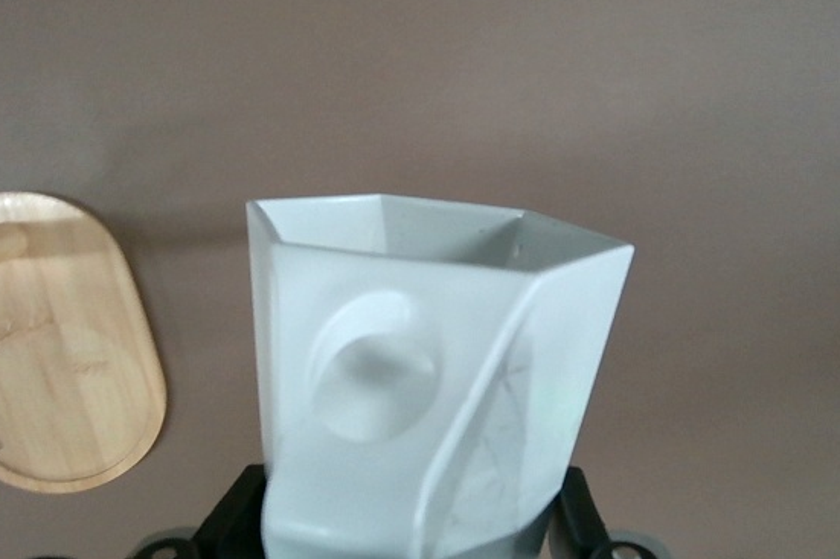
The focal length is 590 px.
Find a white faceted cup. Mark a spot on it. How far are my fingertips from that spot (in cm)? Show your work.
Where the fingertips would meet: at (411, 511), depth ≈ 16.4 cm
White faceted cup: at (432, 331), depth ≈ 12.6 cm
Forward = object depth - fingertip depth = 12.6 - 16.4 = -3.8 cm
Right of the fingertips ≈ 0.7 cm
Down from the fingertips ≈ -5.3 cm
Total distance = sqrt(forward^2 + right^2 + down^2) = sqrt((-3.8)^2 + 0.7^2 + (-5.3)^2) = 6.6 cm
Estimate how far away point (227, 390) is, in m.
0.456
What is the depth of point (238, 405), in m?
0.461
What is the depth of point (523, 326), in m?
0.126
